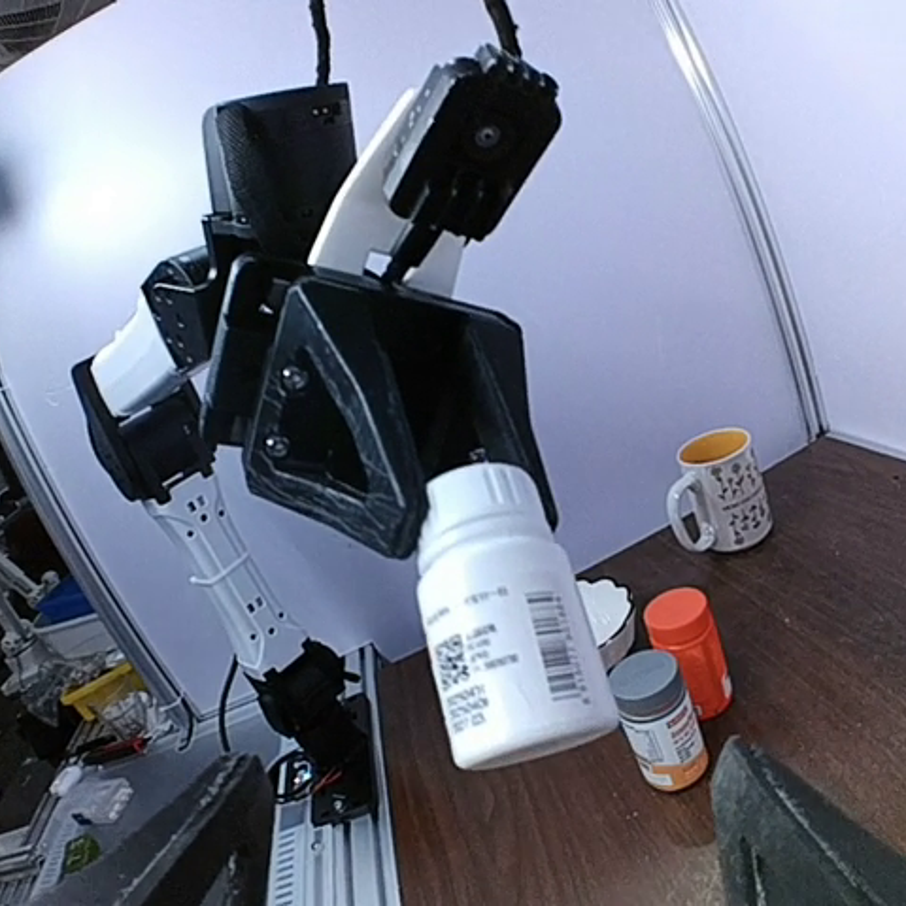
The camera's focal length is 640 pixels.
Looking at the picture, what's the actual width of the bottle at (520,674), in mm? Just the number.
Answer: 30
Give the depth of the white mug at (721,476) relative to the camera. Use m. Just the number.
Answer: 0.649
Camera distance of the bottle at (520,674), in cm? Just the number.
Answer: 10.5
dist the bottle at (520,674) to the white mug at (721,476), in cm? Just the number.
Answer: 59.8
